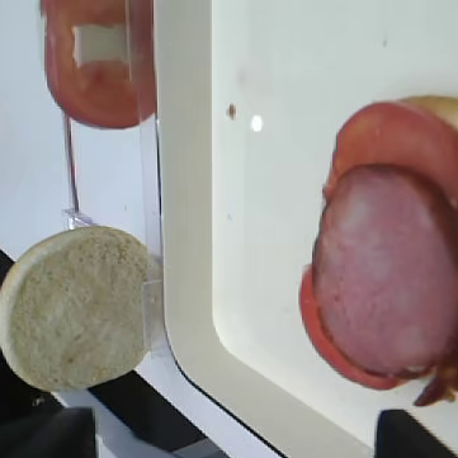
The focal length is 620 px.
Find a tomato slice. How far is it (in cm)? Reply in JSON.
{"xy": [97, 91], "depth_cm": 28.7}
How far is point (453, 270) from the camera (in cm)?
15.5
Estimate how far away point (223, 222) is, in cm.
29.6
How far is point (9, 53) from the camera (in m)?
0.508
